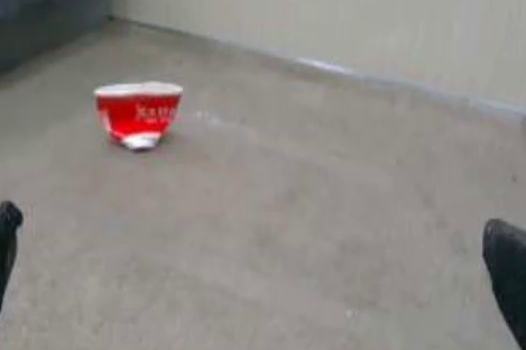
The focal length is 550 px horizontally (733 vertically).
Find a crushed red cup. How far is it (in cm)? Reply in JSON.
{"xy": [137, 112], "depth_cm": 99.0}
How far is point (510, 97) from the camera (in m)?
1.295
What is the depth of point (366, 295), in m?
0.726
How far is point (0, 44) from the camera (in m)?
1.221
